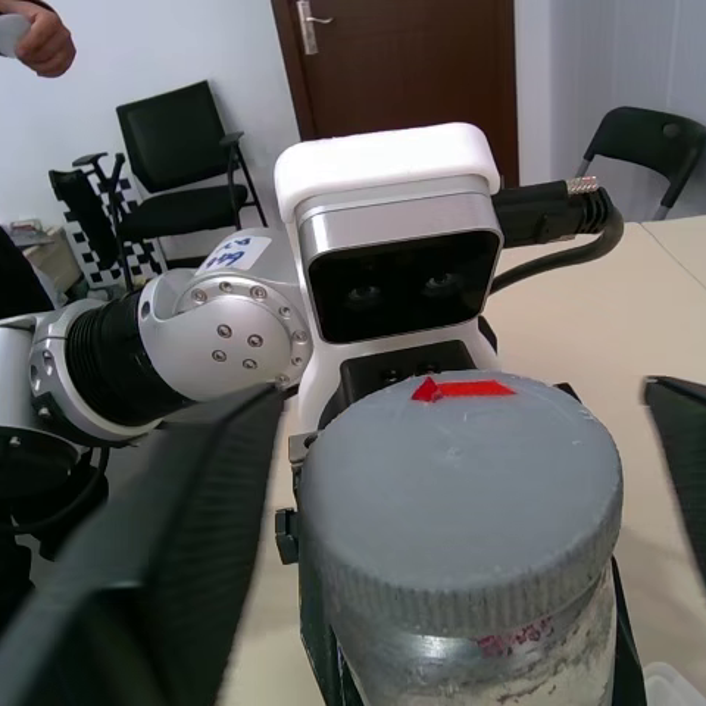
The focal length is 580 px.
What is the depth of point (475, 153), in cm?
12.5
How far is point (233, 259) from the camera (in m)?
0.232
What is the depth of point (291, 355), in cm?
23.3
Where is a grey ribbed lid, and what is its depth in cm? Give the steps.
Pixel: (462, 515)
Edges: (302, 503), (621, 503)
Size in pixels = 621 − 302 = 319 px
Physical size ≈ 4.4 cm
Distance from the camera = focal length × physical size / size in pixels = 580 × 4.4 / 319 = 8.0 cm
